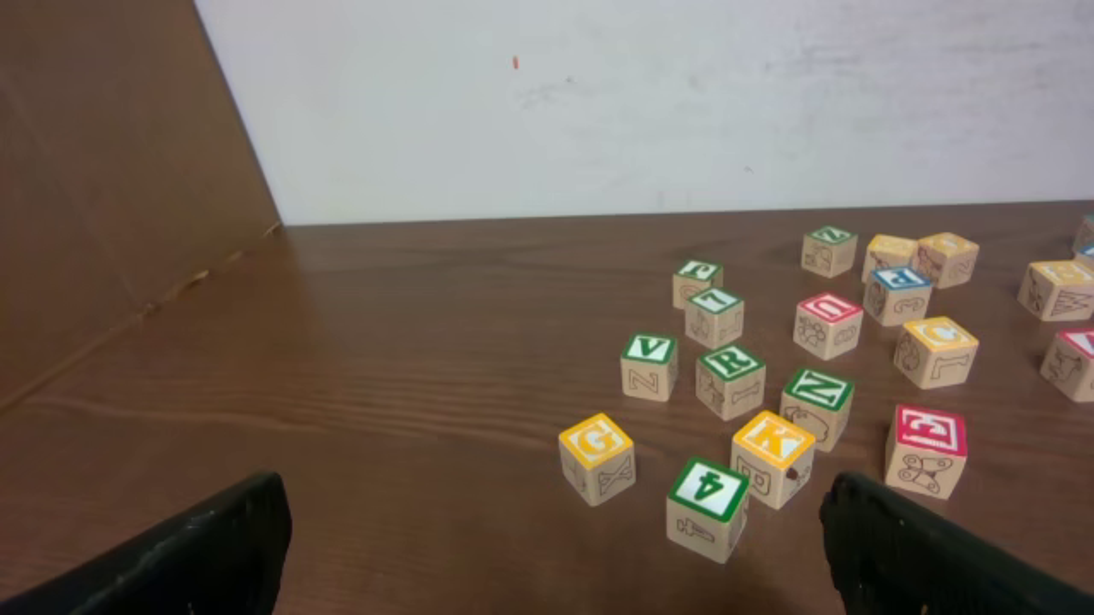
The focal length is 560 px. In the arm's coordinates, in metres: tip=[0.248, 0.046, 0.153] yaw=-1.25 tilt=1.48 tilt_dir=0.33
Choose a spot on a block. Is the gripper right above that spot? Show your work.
Block: pixel (773, 443)
Spot straight below the gripper: below the image
Error right in the image ≈ 0.097 m
Error up in the image ≈ 0.137 m
Image right, in the arm's axes = (cos(yaw), sin(yaw)) = (cos(-1.25), sin(-1.25)) = (0.315, -0.949)
Image up, in the arm's axes = (-sin(yaw), cos(yaw)) = (0.949, 0.315)
Move = error right × image right + error up × image up = 0.097 × (0.315, -0.949) + 0.137 × (0.949, 0.315) = (0.161, -0.049) m
Target = tip + move = (0.248, 0.046) + (0.161, -0.049) = (0.409, -0.003) m
Length of the move = √(0.161² + (-0.049)²) = 0.168 m
Lined up (within 0.02 m)? 0.168 ≥ 0.02, so no
